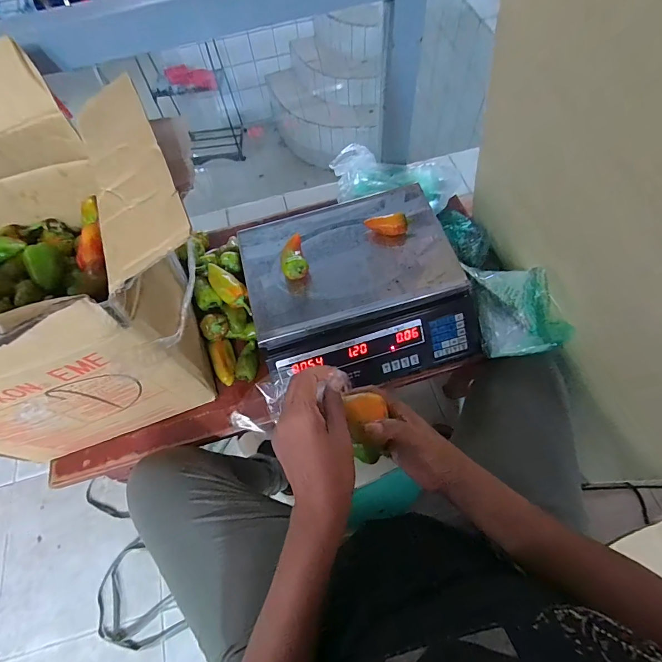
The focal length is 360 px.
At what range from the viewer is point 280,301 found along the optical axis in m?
0.579

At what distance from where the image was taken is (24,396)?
0.413 m

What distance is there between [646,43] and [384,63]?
43.1 cm

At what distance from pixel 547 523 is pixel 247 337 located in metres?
0.493

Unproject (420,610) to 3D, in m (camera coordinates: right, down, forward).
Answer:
(0.084, 0.262, 0.342)

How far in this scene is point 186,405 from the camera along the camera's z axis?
1.942ft

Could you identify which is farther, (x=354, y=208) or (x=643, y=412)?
(x=354, y=208)

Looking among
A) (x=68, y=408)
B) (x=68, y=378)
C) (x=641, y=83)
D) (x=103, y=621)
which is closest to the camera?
(x=641, y=83)

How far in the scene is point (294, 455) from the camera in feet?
1.070

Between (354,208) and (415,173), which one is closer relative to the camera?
(354,208)

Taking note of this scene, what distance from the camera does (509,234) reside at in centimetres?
61.1

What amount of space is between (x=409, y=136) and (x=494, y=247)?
0.922ft

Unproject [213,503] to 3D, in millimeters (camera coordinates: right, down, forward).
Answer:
(-158, 232, 492)

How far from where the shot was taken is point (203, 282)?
2.078ft

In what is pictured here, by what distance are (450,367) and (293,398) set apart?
1.245 ft

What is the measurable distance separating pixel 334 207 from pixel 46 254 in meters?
0.440

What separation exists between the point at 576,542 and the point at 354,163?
691 millimetres

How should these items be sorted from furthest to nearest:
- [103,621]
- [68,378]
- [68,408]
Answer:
[103,621] → [68,408] → [68,378]

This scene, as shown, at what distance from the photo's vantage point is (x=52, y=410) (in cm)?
45.9

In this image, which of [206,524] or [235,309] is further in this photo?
[235,309]

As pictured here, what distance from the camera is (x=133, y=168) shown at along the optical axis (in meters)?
0.394

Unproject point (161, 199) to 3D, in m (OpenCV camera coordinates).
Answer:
(-0.172, -0.133, 0.369)

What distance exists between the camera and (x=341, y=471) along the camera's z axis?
0.319 meters
